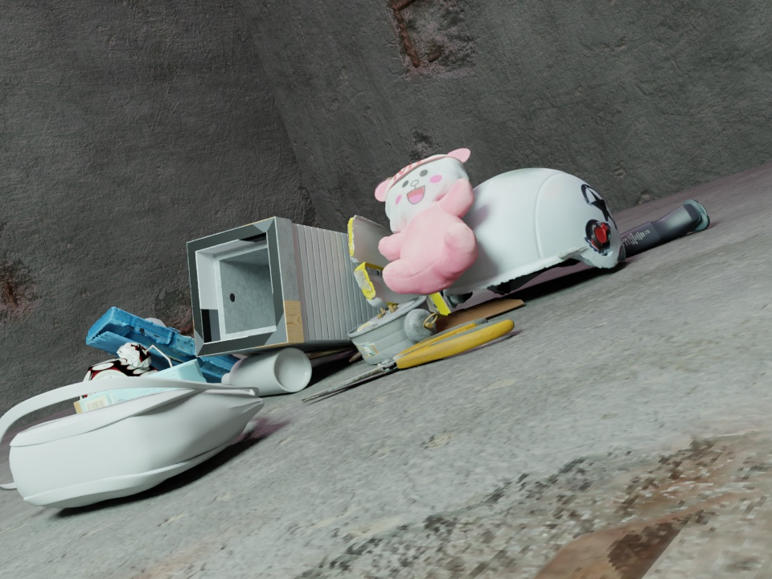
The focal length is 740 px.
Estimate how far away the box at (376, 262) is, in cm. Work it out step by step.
Edges: (357, 215), (443, 315)
Physical size ≈ 17.9 cm
Size in the image = √((443 − 357)² + (315 − 215)²) = 132 px
Depth = focal length × physical size ÷ size in the image = 740 × 17.9 ÷ 132 = 100.3 cm
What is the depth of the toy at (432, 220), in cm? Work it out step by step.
Edges: (427, 158), (427, 295)
Physical size ≈ 17.2 cm
Size in the image = 295 − 158 = 137 px
Depth = focal length × physical size ÷ size in the image = 740 × 17.2 ÷ 137 = 92.9 cm
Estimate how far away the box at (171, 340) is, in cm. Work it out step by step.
Edges: (95, 321), (228, 372)
Physical size ≈ 20.6 cm
Size in the image = √((228 − 95)² + (372 − 321)²) = 142 px
Depth = focal length × physical size ÷ size in the image = 740 × 20.6 ÷ 142 = 107.4 cm
